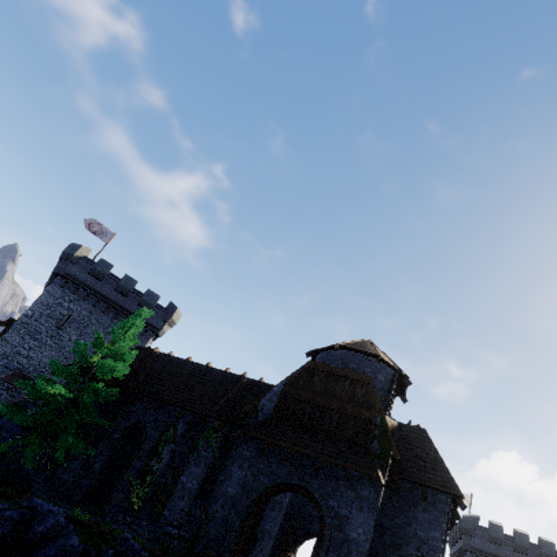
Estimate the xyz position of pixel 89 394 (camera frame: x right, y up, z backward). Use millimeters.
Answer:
(-8878, -5684, -22775)

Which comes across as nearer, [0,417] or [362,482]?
[362,482]

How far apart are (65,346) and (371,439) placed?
103ft

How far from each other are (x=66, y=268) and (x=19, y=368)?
9.08 m

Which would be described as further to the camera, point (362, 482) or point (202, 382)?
point (202, 382)

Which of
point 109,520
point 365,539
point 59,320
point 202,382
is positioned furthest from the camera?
point 59,320

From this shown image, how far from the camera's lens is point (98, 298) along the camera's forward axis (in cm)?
4297

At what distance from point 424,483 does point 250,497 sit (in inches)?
301

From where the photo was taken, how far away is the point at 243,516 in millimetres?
17028

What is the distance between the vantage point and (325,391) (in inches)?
778

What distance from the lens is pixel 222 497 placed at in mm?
17765

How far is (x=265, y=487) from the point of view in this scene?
57.3 ft

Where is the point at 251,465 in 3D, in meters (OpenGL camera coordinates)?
(-0.95, -7.74, -18.35)

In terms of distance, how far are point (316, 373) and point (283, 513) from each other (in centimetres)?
1019

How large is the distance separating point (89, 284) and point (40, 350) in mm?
6735

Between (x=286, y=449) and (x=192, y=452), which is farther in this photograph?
(x=192, y=452)

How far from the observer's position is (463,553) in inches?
1725

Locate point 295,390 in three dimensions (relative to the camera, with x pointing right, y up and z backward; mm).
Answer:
(917, -5136, -19980)

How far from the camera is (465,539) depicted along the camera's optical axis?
43.5 meters

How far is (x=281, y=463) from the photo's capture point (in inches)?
715

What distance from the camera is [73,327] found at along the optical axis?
41.5 m

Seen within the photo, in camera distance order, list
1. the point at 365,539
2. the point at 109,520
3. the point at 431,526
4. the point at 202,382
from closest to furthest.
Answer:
the point at 365,539, the point at 431,526, the point at 109,520, the point at 202,382

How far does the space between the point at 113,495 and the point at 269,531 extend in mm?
8326
